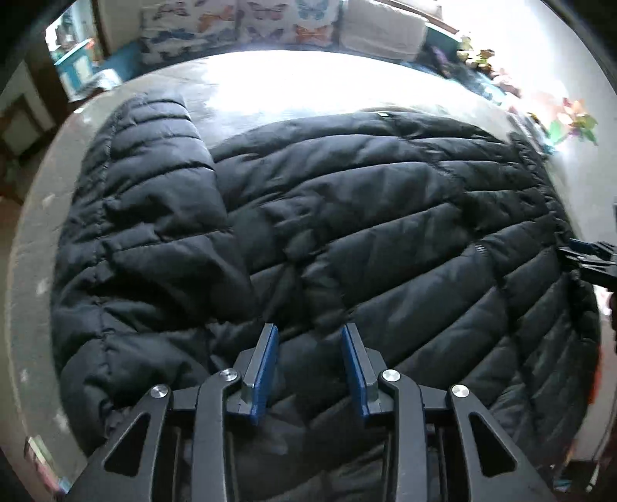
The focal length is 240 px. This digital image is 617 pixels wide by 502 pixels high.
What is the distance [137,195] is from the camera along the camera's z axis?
4.65 inches

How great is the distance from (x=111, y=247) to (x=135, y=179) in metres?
0.053

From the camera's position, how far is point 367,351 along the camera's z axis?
0.294 feet

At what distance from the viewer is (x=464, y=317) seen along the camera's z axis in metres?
0.133

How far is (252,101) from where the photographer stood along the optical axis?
23.0 cm

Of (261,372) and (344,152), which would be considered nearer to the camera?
(261,372)

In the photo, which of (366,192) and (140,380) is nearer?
(140,380)

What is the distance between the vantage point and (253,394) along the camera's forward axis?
6.6cm

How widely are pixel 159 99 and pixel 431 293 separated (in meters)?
0.306

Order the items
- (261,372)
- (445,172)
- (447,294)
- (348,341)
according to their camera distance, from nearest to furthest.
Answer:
1. (261,372)
2. (348,341)
3. (447,294)
4. (445,172)

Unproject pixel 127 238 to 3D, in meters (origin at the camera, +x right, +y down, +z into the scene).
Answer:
(-0.108, -0.017, 0.110)

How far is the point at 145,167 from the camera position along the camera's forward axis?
0.127 metres

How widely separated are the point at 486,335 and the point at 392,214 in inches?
4.51

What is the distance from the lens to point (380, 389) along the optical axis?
0.069 m

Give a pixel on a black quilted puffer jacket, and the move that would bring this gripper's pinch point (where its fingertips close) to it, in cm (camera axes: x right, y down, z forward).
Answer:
(347, 216), offset (2.3, -6.4, 0.4)

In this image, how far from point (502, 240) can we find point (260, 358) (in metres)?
0.227

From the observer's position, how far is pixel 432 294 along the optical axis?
13.0 cm

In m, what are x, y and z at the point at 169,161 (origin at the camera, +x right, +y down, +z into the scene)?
(-0.099, -0.075, 0.134)

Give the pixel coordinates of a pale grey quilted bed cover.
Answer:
(35, 231)
